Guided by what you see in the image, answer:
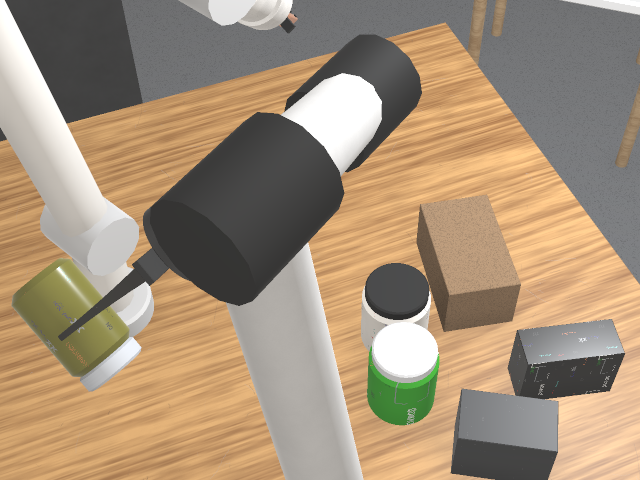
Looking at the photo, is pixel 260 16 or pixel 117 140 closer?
pixel 260 16

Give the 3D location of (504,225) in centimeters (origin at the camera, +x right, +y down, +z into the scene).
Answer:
(25.3, -2.0, 135.9)

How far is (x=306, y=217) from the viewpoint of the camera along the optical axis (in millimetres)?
506

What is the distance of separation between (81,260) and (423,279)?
0.396 meters

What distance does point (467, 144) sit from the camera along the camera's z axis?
1.458 metres

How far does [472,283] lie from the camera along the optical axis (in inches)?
47.18

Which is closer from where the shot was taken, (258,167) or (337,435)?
(258,167)

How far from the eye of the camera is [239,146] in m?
0.504

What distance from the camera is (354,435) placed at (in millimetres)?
1161

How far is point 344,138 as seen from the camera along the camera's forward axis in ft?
1.989

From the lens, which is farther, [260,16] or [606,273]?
[606,273]

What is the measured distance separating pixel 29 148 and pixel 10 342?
366 mm

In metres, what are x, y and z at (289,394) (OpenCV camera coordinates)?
(-0.018, 0.092, 0.594)

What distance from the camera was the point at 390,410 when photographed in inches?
44.89

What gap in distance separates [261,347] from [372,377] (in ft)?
1.881

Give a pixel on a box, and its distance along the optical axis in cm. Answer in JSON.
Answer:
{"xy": [504, 436], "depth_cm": 106.4}

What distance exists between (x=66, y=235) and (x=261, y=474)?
1.147 ft

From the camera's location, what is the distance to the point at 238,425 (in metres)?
1.172
